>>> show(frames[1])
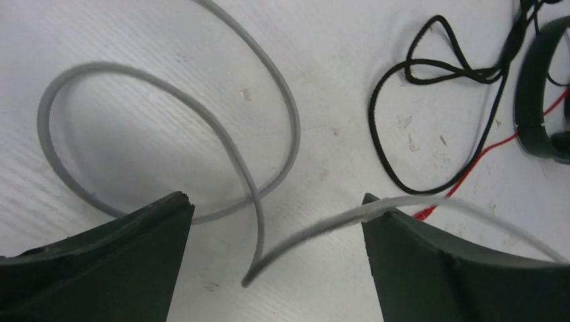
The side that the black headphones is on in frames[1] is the right.
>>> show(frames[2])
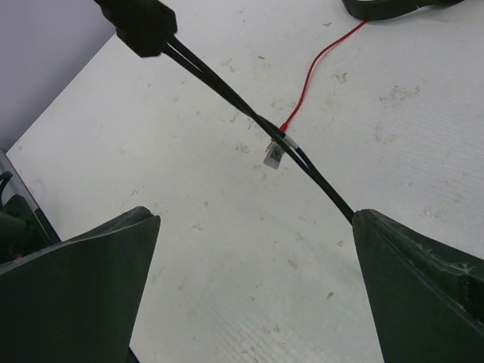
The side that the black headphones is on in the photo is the right.
